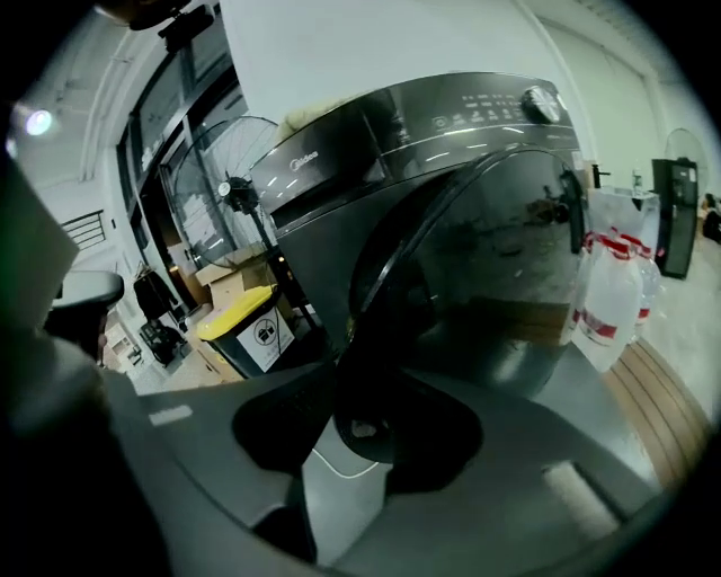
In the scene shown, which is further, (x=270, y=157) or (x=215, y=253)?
(x=215, y=253)

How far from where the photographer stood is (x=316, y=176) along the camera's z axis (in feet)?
0.70

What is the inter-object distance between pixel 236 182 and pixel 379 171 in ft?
2.81

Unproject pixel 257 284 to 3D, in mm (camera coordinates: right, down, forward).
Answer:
(-764, 8, 1155)

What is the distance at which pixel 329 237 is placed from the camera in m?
0.25

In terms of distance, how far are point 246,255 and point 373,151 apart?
1.21 meters

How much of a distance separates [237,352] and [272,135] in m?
1.19

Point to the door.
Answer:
(495, 271)

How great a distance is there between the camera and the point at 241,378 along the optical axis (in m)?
0.81

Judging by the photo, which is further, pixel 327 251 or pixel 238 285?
pixel 238 285

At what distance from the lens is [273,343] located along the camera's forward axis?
2.352 ft

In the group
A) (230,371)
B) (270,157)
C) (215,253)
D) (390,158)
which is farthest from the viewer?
(215,253)

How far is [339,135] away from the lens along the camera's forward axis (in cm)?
18.6

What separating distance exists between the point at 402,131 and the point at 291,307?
1.58m

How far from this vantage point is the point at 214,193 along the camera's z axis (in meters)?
1.25

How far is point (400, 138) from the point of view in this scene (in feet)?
0.57

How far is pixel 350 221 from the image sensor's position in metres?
0.23

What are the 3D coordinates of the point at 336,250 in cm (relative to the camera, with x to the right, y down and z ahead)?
(-3.7, -5.0, 25.5)
